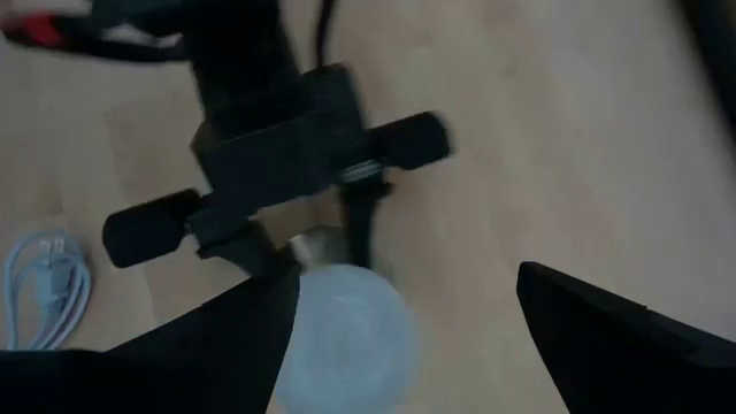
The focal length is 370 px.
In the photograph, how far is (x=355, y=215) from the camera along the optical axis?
0.203m

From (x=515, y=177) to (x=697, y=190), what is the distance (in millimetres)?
150

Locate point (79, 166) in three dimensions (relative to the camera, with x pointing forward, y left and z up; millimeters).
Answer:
(273, 214, 32)

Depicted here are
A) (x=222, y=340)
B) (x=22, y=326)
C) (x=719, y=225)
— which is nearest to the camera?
(x=222, y=340)

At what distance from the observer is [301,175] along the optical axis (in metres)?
0.138

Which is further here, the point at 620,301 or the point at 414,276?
the point at 414,276

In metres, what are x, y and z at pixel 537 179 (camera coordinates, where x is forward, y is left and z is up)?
(0.292, -0.130, 0.023)

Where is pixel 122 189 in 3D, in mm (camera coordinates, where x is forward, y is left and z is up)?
(273, 182, 15)

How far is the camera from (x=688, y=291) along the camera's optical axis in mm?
288

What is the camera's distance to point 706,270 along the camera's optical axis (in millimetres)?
290

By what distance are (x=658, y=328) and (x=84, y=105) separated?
354 mm

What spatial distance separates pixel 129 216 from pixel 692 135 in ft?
1.325

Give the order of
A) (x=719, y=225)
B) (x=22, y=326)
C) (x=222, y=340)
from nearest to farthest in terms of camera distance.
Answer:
(x=222, y=340) < (x=22, y=326) < (x=719, y=225)

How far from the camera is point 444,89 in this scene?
29.5cm

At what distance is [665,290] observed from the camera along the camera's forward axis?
28.7 cm

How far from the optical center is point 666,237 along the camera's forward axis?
0.958 feet

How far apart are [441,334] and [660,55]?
29.2 cm

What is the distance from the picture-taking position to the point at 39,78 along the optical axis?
0.278 m

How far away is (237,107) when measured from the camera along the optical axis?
136 mm

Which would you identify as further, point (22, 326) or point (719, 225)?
point (719, 225)

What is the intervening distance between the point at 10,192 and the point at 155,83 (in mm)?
129

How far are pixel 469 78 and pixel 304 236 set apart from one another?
179mm

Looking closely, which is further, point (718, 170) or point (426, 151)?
point (718, 170)
